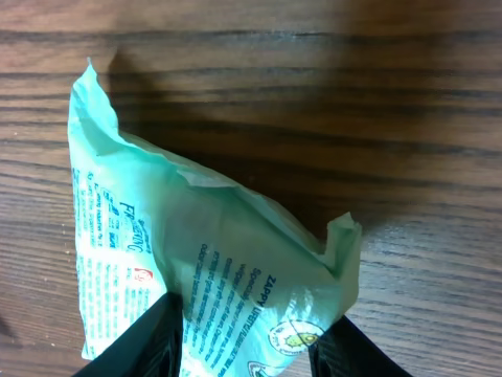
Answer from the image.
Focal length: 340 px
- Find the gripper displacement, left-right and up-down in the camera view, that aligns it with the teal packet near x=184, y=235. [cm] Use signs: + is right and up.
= (-1.5, 2.8)
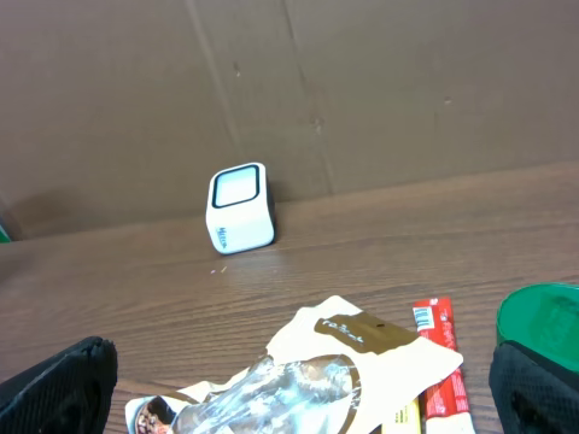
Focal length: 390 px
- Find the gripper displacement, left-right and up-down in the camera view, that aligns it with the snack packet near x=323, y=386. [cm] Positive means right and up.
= (1.3, -15.9)
